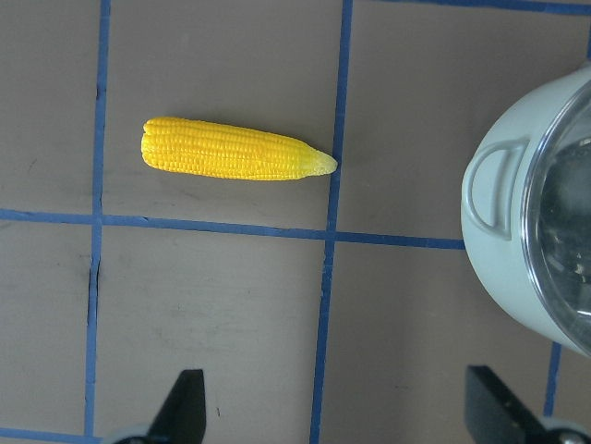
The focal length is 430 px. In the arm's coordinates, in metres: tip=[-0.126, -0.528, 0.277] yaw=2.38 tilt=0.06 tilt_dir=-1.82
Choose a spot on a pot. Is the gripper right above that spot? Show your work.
Pot: at (526, 185)
Where the gripper would land: (318, 265)
Offset right in the image ≈ 0.140 m
Offset up in the image ≈ 0.075 m
Image right, in the arm's axes = (cos(yaw), sin(yaw)) = (cos(2.38), sin(2.38)) = (-0.724, 0.690)
Image up, in the arm's axes = (-sin(yaw), cos(yaw)) = (-0.690, -0.724)
Move = offset right · image right + offset up · image up = 0.140 · (-0.724, 0.690) + 0.075 · (-0.690, -0.724) = (-0.153, 0.042) m
New position = tip + move = (-0.126, -0.528) + (-0.153, 0.042) = (-0.279, -0.486) m
Distance to move = √((-0.153)² + 0.042²) = 0.159 m
Lined up (within 0.02 m)? 0.159 ≥ 0.02, so no
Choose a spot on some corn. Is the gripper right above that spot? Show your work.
Corn: at (177, 145)
Where the gripper would land: (318, 265)
Offset right in the image ≈ -0.126 m
Offset up in the image ≈ 0.115 m
Image right, in the arm's axes = (cos(yaw), sin(yaw)) = (cos(2.38), sin(2.38)) = (-0.724, 0.690)
Image up, in the arm's axes = (-sin(yaw), cos(yaw)) = (-0.690, -0.724)
Move = offset right · image right + offset up · image up = -0.126 · (-0.724, 0.690) + 0.115 · (-0.690, -0.724) = (0.012, -0.170) m
New position = tip + move = (-0.126, -0.528) + (0.012, -0.170) = (-0.114, -0.698) m
Distance to move = √(0.012² + (-0.170)²) = 0.170 m
Lined up (within 0.02 m)? 0.170 ≥ 0.02, so no
